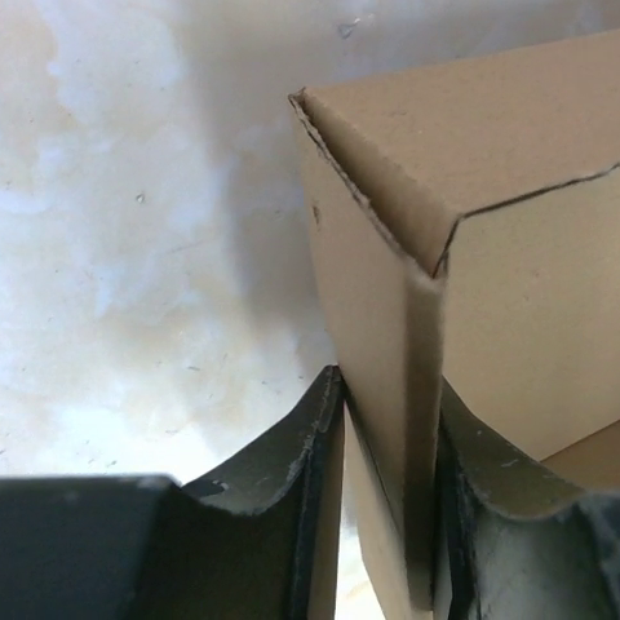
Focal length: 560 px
(1) How far should the hand move laterally to line up with the box located at (590, 199)? Give it in cm. Answer in JSON. Positive means right.
Solution: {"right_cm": 6.1}
(2) Report the distance the box located at (590, 199) lies ahead of the fingertips along the gripper's heading. Give it in cm. Answer in JSON.
Solution: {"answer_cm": 5.0}
